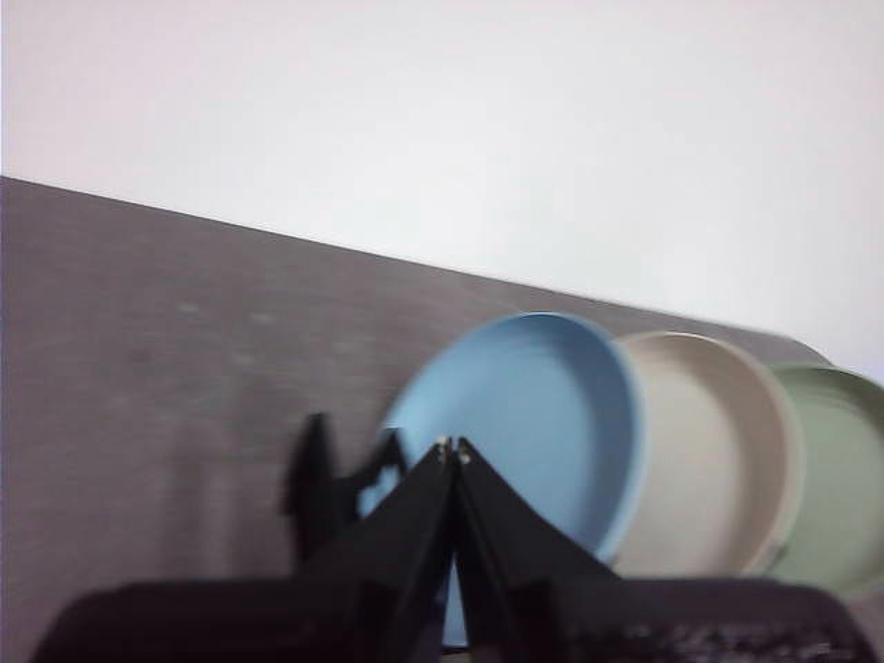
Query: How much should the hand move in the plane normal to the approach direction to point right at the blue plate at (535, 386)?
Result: Right 5.4 centimeters, down 10.5 centimeters.
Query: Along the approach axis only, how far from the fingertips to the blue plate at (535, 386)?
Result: 25.7 centimeters.
